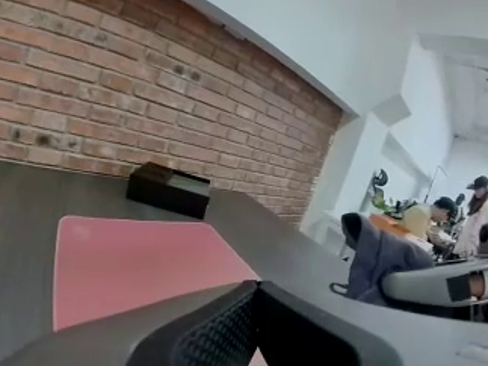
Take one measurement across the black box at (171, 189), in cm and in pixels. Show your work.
Physical size ≈ 24.9 cm
Opposite edges: (129, 177), (208, 201)
Size in pixels = sqrt((208 - 129)^2 + (201 - 177)^2) = 83 px
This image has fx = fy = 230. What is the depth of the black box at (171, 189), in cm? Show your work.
Distance = focal length * physical size / size in pixels = 230 * 24.9 / 83 = 69.0 cm
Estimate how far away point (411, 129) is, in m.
2.08
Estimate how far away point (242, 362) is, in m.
0.08
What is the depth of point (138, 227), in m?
0.51
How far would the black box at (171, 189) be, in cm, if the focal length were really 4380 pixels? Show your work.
Distance = focal length * physical size / size in pixels = 4380 * 24.9 / 83 = 1314.0 cm
